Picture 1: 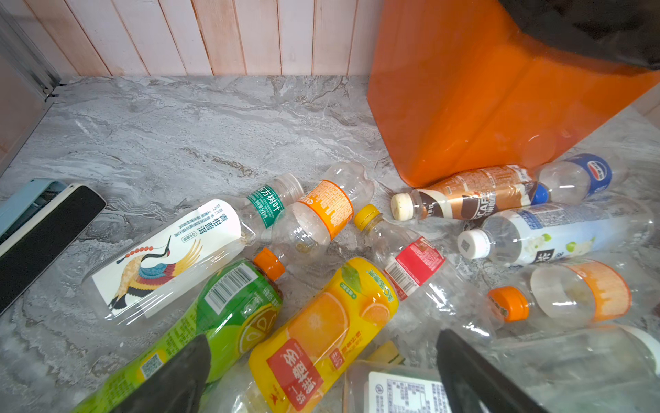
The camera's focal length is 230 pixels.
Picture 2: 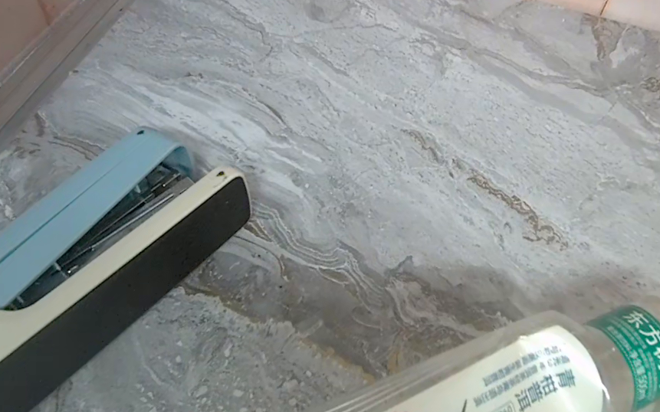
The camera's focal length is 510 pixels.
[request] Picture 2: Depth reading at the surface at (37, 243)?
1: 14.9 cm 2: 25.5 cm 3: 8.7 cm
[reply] 2: 25.5 cm
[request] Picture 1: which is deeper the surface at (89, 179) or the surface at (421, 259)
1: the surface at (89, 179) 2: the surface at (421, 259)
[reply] 1: the surface at (89, 179)
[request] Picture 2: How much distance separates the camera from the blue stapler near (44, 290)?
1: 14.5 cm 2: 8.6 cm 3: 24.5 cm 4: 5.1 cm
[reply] 3: 24.5 cm
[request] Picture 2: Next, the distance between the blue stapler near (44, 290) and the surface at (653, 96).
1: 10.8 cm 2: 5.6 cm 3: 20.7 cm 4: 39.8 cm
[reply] 4: 39.8 cm
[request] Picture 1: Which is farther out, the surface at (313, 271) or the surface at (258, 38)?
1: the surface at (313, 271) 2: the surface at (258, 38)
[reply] 2: the surface at (258, 38)
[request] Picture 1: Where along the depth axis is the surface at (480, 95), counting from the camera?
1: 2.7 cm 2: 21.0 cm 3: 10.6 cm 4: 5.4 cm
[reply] 2: 21.0 cm
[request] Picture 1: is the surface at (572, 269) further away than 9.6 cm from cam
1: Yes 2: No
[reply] 1: Yes
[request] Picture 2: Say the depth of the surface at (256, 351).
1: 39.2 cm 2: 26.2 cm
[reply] 2: 26.2 cm
